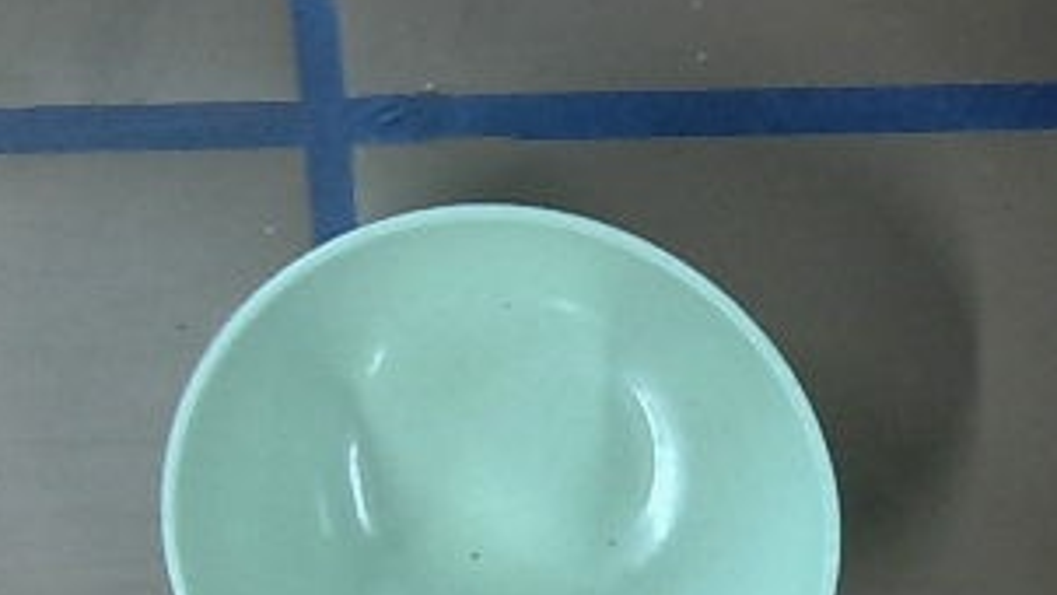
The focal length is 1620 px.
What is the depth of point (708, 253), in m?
0.359
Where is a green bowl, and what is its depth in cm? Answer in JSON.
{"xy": [502, 498], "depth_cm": 37.4}
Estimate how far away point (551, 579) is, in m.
0.379
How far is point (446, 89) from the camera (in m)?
0.349
